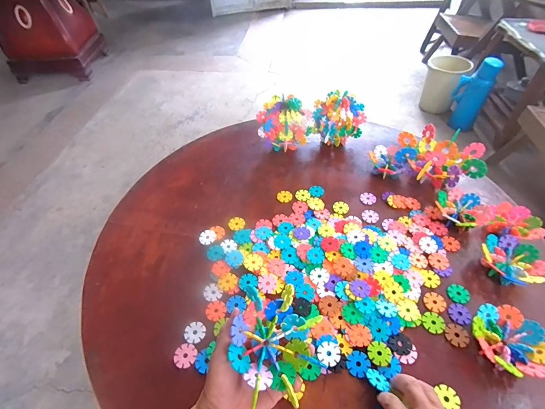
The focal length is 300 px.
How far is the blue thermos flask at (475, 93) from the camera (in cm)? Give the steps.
Edge pixels: (490, 56), (452, 128)
Physical size ≈ 41.5 cm
Size in pixels = √((490 - 452)² + (128 - 56)²) = 81 px
Depth = focal length · physical size / size in pixels = 300 · 41.5 / 81 = 153.7 cm
